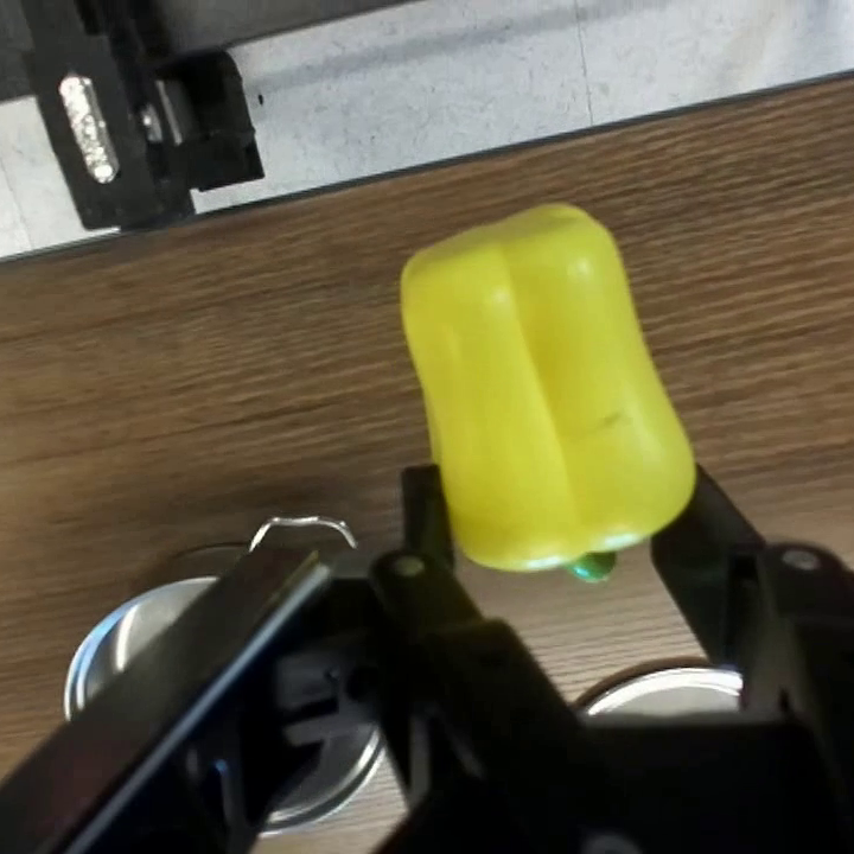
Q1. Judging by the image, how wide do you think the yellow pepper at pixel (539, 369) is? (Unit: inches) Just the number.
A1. 1.6

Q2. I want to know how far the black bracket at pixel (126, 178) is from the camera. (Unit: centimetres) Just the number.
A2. 21.6

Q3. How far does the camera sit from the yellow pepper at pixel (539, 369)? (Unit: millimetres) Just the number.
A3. 148

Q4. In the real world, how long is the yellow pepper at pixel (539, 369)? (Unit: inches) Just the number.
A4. 2.6

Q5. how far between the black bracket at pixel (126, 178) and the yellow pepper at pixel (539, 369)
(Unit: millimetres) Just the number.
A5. 127

